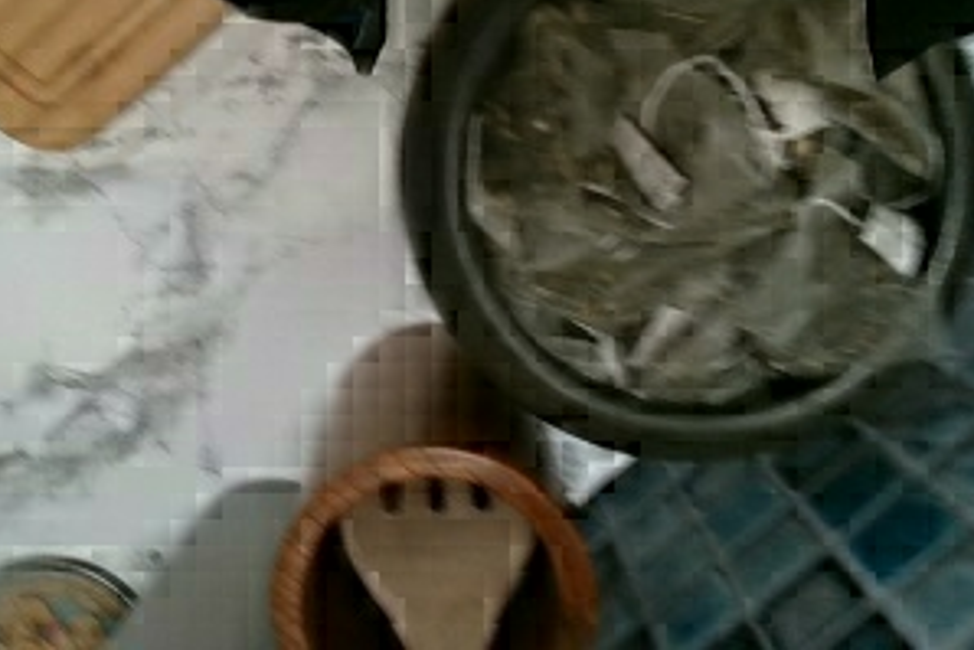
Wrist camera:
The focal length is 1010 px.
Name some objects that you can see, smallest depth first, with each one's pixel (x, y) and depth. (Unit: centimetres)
- terracotta utensil pot: [318, 602], 30.0 cm
- wooden slotted spatula: [442, 560], 32.1 cm

